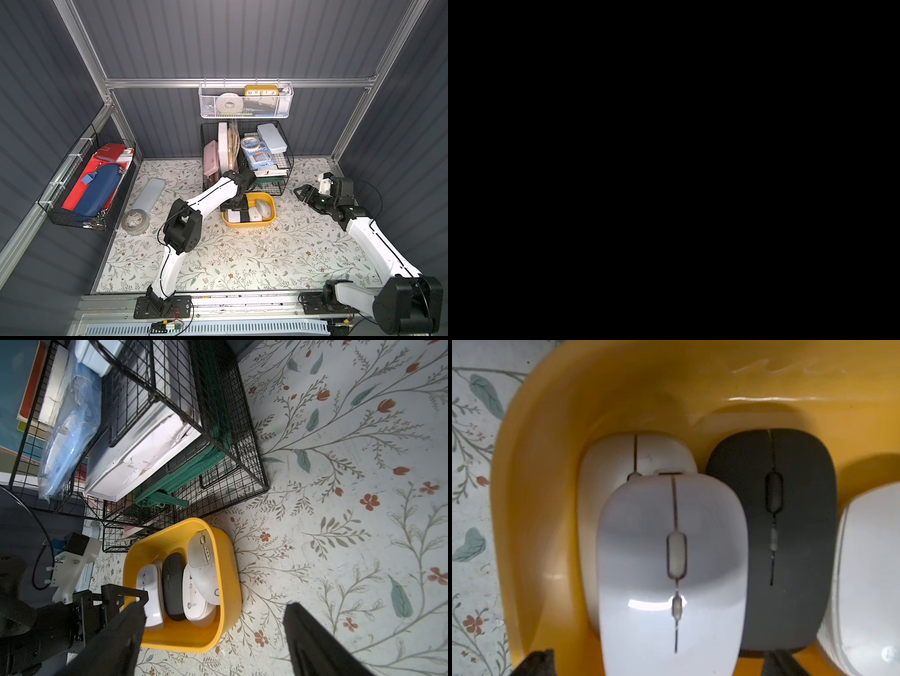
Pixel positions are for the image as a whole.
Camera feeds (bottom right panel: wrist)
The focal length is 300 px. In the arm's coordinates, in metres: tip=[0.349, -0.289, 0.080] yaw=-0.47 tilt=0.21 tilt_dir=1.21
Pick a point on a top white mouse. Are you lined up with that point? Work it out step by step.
Top white mouse: pixel (672, 591)
Going straight down, the gripper lands at: (655, 634)
Error right in the picture ~ 0.007 m
Error up in the picture ~ 0.017 m
Picture right, in the arm's axes = (cos(yaw), sin(yaw)) = (cos(-0.47), sin(-0.47)) = (0.892, -0.453)
Picture up, in the arm's axes = (-sin(yaw), cos(yaw)) = (0.453, 0.892)
Move = error right * picture right + error up * picture up = 0.007 * (0.892, -0.453) + 0.017 * (0.453, 0.892) = (0.014, 0.012) m
New position = tip + move = (0.349, -0.289) + (0.014, 0.012) = (0.363, -0.277) m
Distance to move = sqrt(0.014**2 + 0.012**2) = 0.018 m
Lined up (within 0.02 m)? 0.018 < 0.02, so yes
